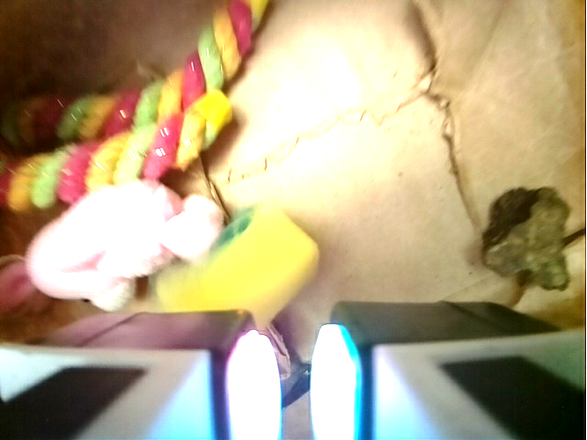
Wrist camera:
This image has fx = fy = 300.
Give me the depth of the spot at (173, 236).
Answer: ~133mm
